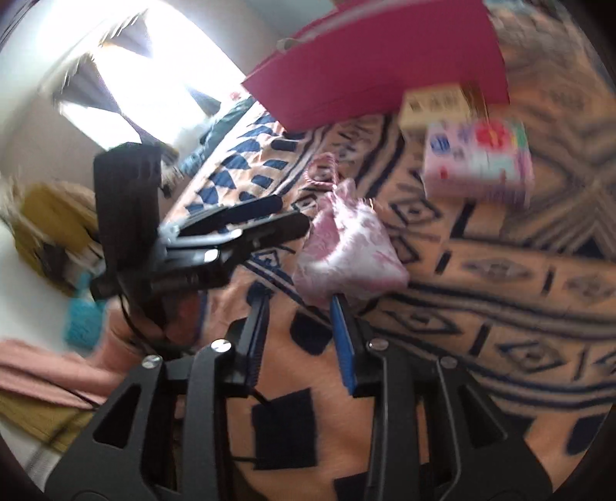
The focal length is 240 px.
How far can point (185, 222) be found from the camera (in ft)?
0.662

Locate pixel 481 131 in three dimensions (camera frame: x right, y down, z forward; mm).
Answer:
(115, -69, 104)

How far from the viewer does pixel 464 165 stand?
0.106 meters

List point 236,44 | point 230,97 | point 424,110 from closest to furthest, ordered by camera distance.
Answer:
point 424,110 < point 236,44 < point 230,97

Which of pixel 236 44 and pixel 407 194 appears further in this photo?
pixel 236 44

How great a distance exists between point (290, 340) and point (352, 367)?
9.0 centimetres

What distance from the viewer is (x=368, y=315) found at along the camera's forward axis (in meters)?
0.128

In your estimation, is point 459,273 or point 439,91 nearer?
point 459,273

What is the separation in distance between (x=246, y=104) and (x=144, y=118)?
157.5 centimetres

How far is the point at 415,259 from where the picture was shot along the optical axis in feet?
0.423

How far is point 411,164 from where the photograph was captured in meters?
0.162

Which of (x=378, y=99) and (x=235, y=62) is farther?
(x=235, y=62)

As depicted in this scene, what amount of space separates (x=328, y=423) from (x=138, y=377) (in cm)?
10.4

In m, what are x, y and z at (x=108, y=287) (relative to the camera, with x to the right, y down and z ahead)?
(-0.134, 0.032, 0.125)

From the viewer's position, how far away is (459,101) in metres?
0.124

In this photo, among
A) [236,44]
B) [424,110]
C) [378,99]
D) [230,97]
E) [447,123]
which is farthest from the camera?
[230,97]

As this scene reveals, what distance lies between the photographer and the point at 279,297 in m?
0.180

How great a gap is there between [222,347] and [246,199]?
0.240 meters

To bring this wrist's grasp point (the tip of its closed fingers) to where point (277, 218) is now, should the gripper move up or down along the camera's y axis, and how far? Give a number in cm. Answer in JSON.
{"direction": "up", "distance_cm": 5.1}

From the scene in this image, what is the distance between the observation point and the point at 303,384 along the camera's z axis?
12.9 cm

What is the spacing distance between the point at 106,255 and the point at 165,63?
2.703 metres

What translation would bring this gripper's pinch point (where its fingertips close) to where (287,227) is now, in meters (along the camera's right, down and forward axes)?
(-0.008, -0.046, 0.025)

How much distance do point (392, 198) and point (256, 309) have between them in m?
0.121

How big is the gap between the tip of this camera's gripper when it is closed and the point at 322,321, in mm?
27

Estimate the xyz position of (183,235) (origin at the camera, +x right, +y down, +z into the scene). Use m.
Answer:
(-0.100, -0.005, 0.188)

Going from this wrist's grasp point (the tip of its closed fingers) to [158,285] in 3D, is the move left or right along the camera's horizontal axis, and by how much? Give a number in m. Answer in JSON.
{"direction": "left", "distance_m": 0.084}

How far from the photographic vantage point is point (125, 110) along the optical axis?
1.594m
